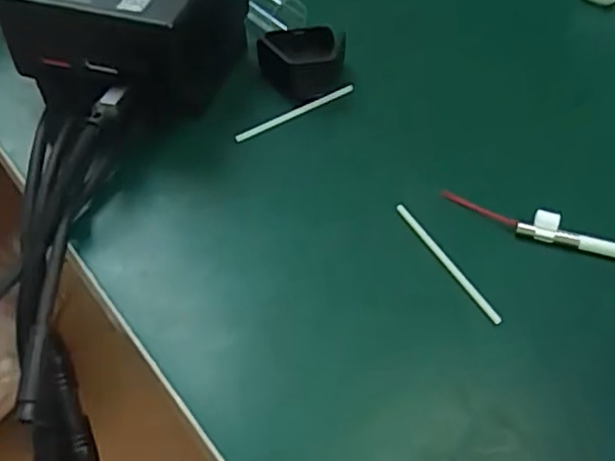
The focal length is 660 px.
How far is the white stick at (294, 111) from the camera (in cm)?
28.3
